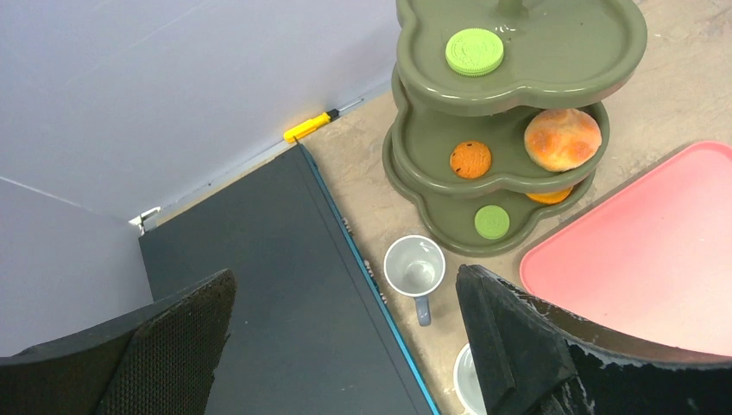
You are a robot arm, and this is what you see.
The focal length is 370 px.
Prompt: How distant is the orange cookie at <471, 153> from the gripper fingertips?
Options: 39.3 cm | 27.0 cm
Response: 27.0 cm

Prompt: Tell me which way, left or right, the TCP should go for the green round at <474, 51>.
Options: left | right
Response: right

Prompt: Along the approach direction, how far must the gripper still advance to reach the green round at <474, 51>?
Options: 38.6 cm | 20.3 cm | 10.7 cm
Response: 20.3 cm

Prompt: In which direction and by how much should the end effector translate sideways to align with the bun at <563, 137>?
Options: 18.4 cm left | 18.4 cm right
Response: 18.4 cm right

